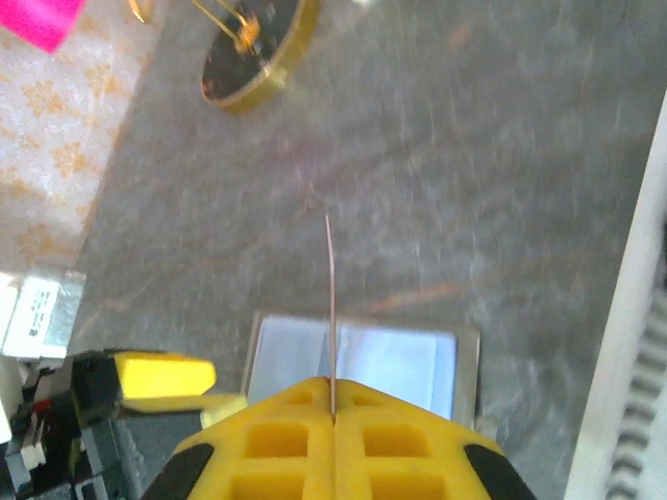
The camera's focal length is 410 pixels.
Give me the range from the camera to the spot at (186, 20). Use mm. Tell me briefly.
That's 594 mm.
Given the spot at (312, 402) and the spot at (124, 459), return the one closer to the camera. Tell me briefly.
It's the spot at (312, 402).
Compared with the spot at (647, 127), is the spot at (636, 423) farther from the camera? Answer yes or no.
no
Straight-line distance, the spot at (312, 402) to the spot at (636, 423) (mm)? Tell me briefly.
Somewhere around 128 mm.
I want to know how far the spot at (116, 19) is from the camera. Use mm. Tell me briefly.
About 677 mm from the camera.
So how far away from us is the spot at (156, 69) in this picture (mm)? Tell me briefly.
611 mm, roughly.
